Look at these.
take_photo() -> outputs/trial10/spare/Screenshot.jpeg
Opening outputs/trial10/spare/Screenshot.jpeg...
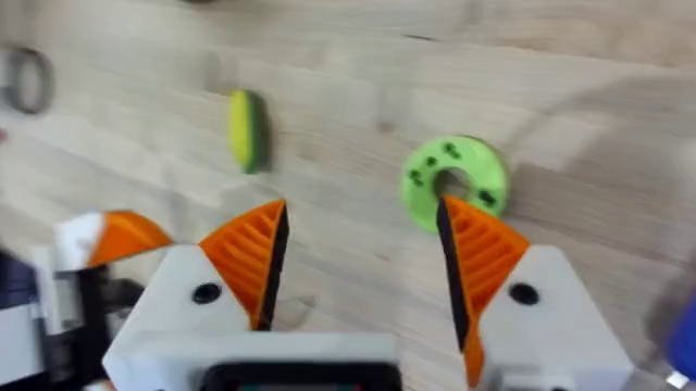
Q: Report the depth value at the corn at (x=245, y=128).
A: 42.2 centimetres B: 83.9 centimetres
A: A
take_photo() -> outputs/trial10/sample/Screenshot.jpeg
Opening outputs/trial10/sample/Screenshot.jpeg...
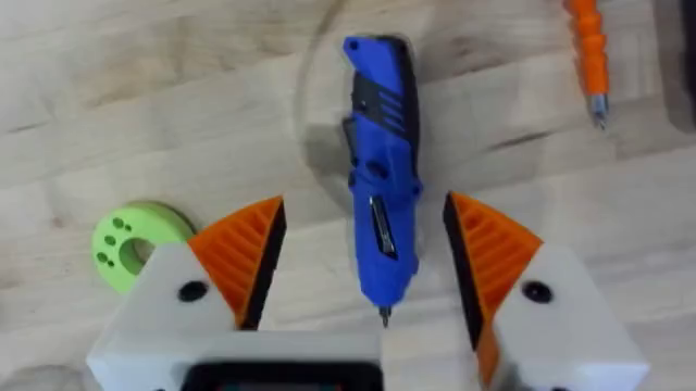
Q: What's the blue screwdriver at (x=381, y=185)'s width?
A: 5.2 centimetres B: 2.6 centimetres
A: A
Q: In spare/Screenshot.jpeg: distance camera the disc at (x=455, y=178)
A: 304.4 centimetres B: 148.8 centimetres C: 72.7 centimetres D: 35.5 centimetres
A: D
